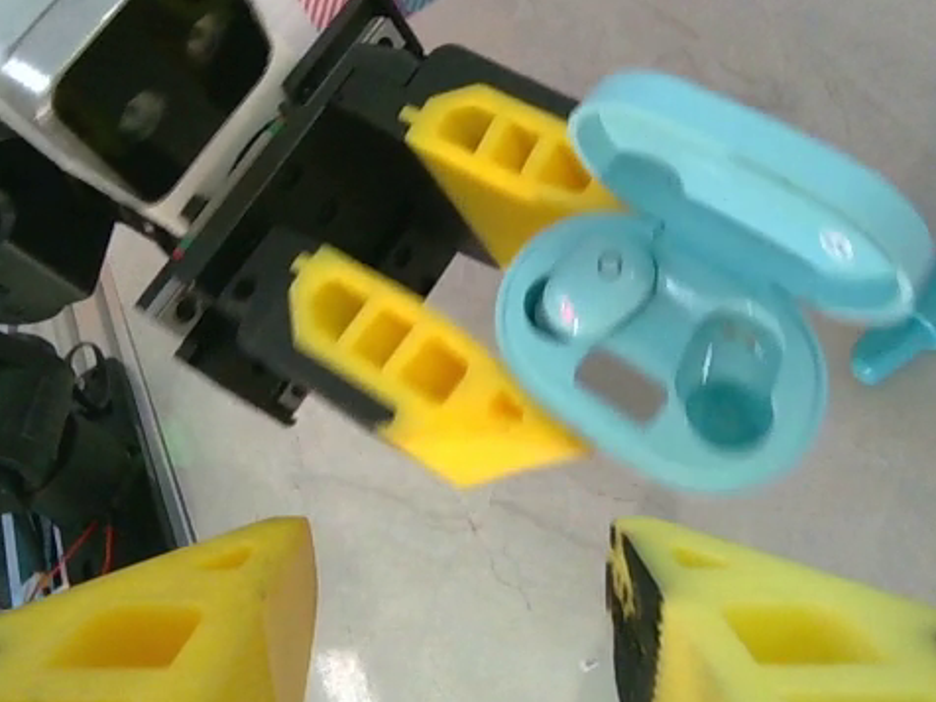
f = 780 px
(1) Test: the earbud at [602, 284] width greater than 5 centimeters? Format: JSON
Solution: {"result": false}
